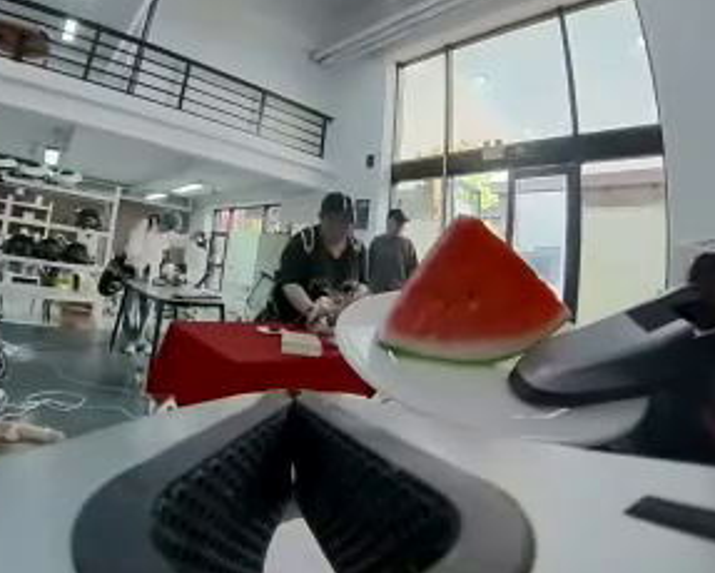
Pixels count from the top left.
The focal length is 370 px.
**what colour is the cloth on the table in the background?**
the cloth is red.

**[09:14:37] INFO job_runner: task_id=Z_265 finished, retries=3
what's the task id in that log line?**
it's Z_265

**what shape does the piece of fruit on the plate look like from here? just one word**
triangle

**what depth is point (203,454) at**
0.08 meters

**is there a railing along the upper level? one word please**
yes

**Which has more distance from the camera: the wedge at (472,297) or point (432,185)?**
Point (432,185)

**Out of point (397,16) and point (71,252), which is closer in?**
Point (71,252)

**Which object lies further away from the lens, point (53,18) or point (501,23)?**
Point (501,23)

